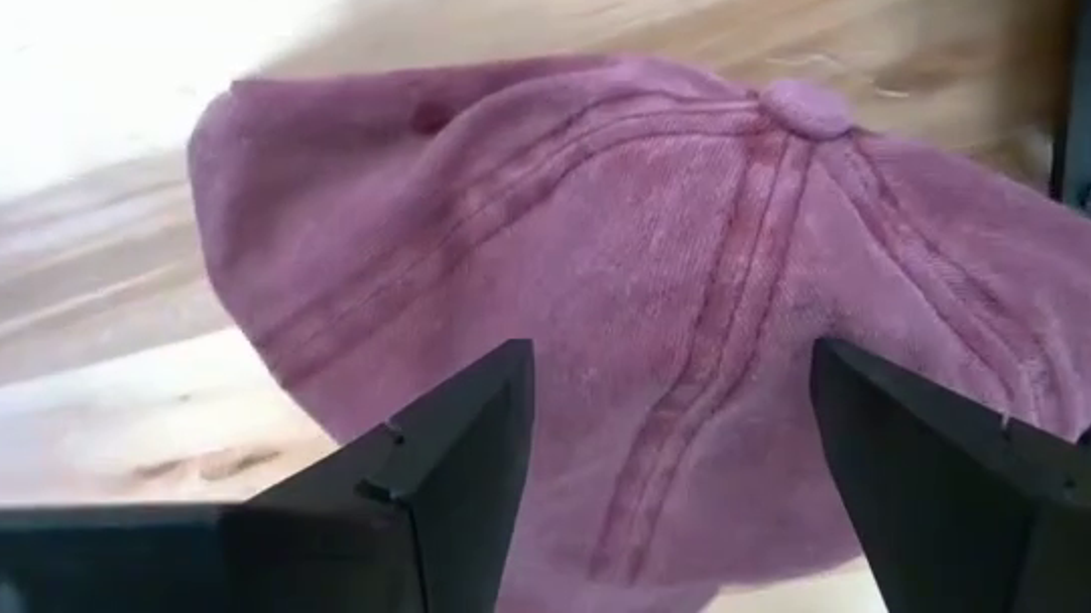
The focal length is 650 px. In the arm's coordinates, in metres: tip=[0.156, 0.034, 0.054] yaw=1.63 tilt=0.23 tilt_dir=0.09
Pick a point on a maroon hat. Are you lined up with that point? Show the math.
Maroon hat: pixel (640, 212)
Spot straight below the gripper: (680, 310)
Gap right in the image: about -0.008 m
Gap up in the image: about 0.015 m
Image right, in the arm's axes = (cos(yaw), sin(yaw)) = (cos(1.63), sin(1.63)) = (-0.059, 0.998)
Image up, in the arm's axes = (-sin(yaw), cos(yaw)) = (-0.998, -0.059)
Move = gap right * image right + gap up * image up = -0.008 * (-0.059, 0.998) + 0.015 * (-0.998, -0.059) = (-0.014, -0.009) m
New position = tip + move = (0.156, 0.034) + (-0.014, -0.009) = (0.142, 0.025) m
Length of the move = sqrt((-0.014)^2 + (-0.009)^2) = 0.017 m
Lined up (within 0.02 m)? 0.017 < 0.02, so yes
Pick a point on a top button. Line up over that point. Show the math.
Top button: pixel (809, 109)
Spot straight below the gripper: (680, 310)
Gap right in the image: about 0.025 m
Gap up in the image: about 0.030 m
Image right, in the arm's axes = (cos(yaw), sin(yaw)) = (cos(1.63), sin(1.63)) = (-0.059, 0.998)
Image up, in the arm's axes = (-sin(yaw), cos(yaw)) = (-0.998, -0.059)
Move = gap right * image right + gap up * image up = 0.025 * (-0.059, 0.998) + 0.030 * (-0.998, -0.059) = (-0.031, 0.023) m
New position = tip + move = (0.156, 0.034) + (-0.031, 0.023) = (0.125, 0.057) m
Length of the move = sqrt((-0.031)^2 + 0.023^2) = 0.039 m
Lined up to begin with (within 0.02 m)? 0.039 >= 0.02, so no
